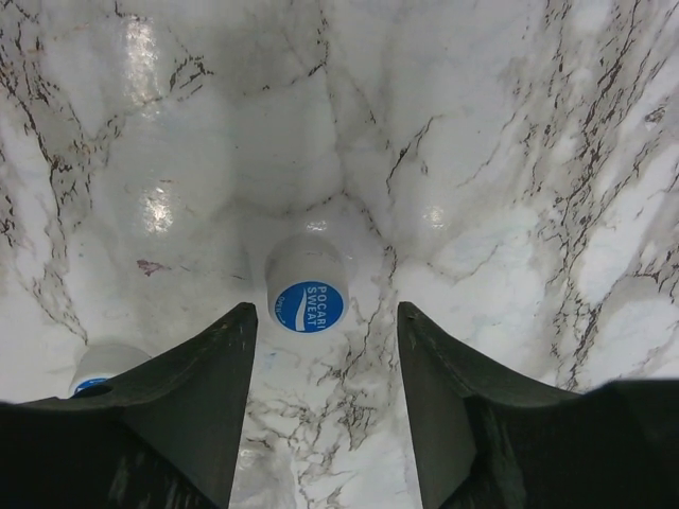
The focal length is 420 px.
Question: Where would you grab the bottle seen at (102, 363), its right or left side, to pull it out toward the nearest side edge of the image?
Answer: Left

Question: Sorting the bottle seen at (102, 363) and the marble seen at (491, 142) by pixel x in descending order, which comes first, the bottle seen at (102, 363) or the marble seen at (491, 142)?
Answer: The marble

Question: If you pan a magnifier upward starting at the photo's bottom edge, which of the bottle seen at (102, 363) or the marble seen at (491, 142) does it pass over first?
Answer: The bottle

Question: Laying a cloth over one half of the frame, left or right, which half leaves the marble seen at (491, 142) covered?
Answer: Right

